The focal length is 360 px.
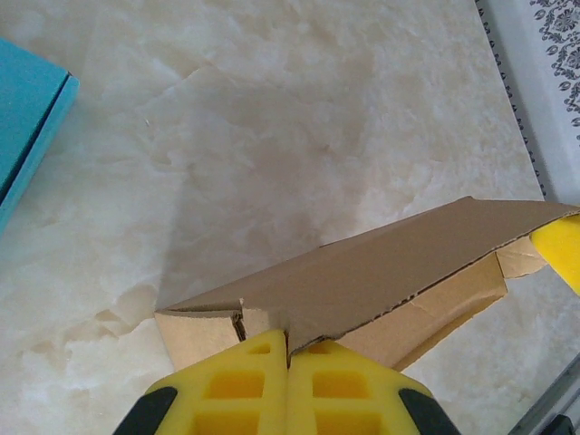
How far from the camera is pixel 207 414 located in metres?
0.058

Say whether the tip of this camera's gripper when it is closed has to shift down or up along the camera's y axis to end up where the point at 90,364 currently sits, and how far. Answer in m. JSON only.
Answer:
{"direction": "down", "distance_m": 0.056}

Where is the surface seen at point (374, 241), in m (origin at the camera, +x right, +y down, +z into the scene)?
(0.037, 0.009, 0.147)

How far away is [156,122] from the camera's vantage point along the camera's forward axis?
0.270m

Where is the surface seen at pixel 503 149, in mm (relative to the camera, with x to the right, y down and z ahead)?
(315, -103, 507)

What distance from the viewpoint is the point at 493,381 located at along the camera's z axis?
40.0cm

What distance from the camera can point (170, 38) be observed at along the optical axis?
28.9 cm

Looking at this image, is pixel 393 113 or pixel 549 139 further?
pixel 549 139

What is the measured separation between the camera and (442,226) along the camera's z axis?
0.154 metres

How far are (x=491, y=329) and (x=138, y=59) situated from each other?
0.461 m

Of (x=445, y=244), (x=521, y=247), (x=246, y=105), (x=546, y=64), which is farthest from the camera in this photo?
(x=546, y=64)

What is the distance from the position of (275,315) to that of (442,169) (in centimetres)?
39.3

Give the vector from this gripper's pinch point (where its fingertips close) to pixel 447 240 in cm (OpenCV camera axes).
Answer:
(6.3, -2.6, 4.5)

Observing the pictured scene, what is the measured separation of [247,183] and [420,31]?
13.40 inches

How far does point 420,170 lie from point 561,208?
0.829 ft

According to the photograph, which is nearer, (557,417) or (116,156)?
(116,156)

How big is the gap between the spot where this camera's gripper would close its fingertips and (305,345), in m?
0.015

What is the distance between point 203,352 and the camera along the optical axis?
161 mm

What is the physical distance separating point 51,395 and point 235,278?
0.135m

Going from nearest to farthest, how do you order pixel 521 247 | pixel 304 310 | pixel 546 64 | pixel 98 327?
pixel 304 310
pixel 521 247
pixel 98 327
pixel 546 64

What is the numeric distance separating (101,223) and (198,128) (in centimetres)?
10.5

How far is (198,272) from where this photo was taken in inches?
10.43

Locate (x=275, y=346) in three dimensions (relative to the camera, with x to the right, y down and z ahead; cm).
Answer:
(-0.2, 2.8, 8.0)

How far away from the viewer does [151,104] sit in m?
0.271

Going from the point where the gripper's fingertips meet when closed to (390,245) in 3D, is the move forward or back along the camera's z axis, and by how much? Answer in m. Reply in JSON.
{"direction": "forward", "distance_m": 0.046}

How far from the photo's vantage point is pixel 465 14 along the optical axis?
52.5 cm

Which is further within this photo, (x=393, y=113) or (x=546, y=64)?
(x=546, y=64)
